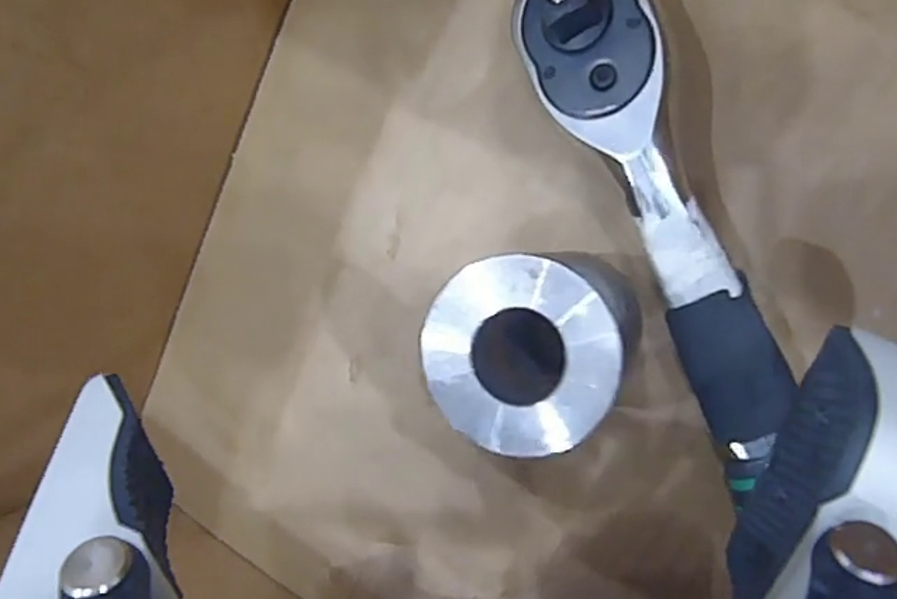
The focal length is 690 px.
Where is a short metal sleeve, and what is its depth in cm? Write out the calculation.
Position in the image: (524, 371)
Endpoints: (421, 355), (628, 355)
Size in the image = 628 - 421 = 207 px
Real size ≈ 4.0 cm
Distance = focal length · real size / size in the image = 690 · 4.0 / 207 = 13.3 cm
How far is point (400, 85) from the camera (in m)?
0.177
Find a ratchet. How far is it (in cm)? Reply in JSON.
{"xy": [623, 126], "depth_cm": 14.0}
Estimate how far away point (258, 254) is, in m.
0.197
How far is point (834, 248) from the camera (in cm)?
14.9
